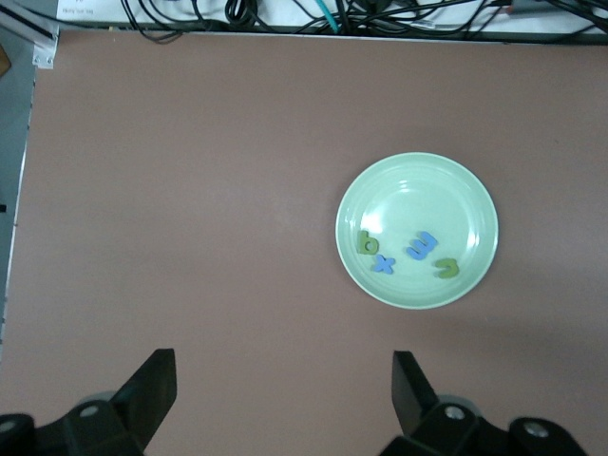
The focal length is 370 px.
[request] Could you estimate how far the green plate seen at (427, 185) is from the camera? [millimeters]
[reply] I'd say 485 mm.
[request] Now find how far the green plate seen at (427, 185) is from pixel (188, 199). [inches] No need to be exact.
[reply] Somewhere around 14 in.
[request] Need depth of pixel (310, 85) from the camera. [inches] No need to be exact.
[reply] About 21 in.
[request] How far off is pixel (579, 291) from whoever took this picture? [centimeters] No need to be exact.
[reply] It's about 44 cm away.
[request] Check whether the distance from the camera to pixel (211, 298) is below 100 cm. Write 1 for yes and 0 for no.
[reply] 1
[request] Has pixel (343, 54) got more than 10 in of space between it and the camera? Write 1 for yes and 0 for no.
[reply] 1
